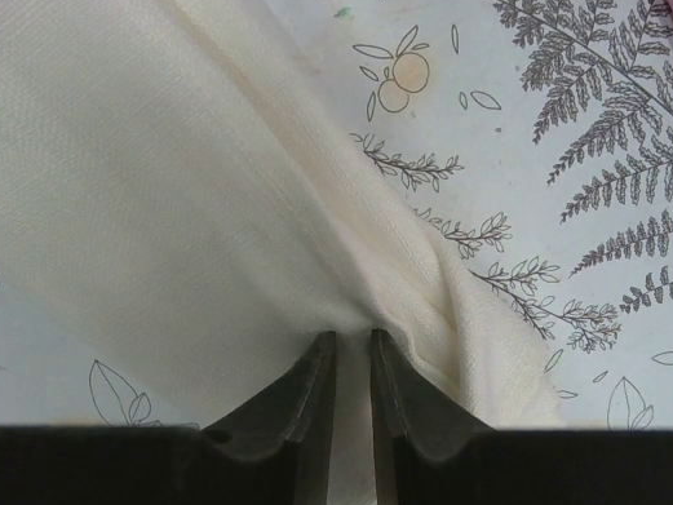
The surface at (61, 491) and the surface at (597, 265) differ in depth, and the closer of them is the surface at (61, 491).
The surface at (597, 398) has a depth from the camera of 16.8 cm.
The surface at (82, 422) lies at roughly 16.2 cm from the camera.
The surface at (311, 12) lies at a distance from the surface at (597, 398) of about 15.1 cm.
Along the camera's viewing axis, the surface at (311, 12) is 13.0 cm out.
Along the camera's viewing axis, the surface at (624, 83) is 13.8 cm out.
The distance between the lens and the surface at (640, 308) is 15.9 cm.
